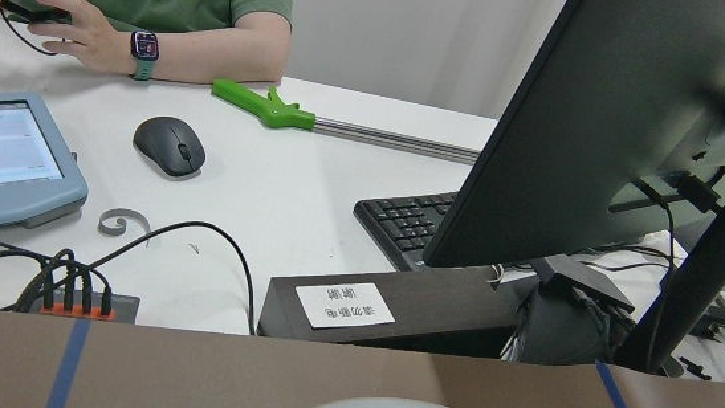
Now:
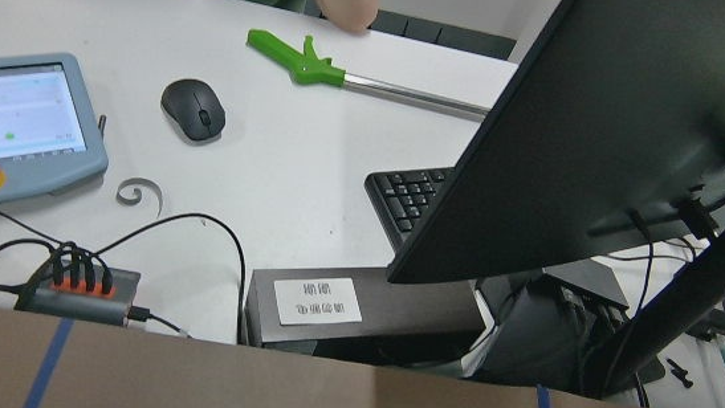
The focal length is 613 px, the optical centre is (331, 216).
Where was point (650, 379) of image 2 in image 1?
[673, 371]
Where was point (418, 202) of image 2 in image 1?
[412, 223]
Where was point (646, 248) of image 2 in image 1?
[626, 257]
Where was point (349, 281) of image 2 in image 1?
[372, 286]
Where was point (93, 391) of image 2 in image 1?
[125, 396]
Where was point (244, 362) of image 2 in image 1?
[292, 354]
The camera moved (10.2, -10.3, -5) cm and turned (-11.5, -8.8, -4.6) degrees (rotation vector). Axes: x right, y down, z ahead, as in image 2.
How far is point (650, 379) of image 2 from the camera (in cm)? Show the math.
In image 1: (673, 371)
Lens distortion: small
Without the rotation = (673, 371) rotated by (11.5, 8.8, 4.6) degrees = (783, 286)
Disparity in x = 783 − 650 = 133 px
Pixels from centre = 783 − 331 = 452 px
Depth = (focal length × move right − pixels from centre × move ahead) ÷ disparity = (613 × 10.2 − 452 × (-5)) ÷ 133 = (6252.6 − (-2260)) ÷ 133 = 8512.6 ÷ 133 = 64.0 cm
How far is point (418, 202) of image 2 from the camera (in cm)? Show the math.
In image 1: (412, 223)
Lens distortion: small
Without the rotation = (412, 223) rotated by (11.5, 8.8, 4.6) degrees = (517, 107)
Disparity in x = 517 − 418 = 99 px
Pixels from centre = 517 − 331 = 186 px
Depth = (focal length × move right − pixels from centre × move ahead) ÷ disparity = (613 × 10.2 − 186 × (-5)) ÷ 99 = (6252.6 − (-930)) ÷ 99 = 7182.6 ÷ 99 = 72.6 cm
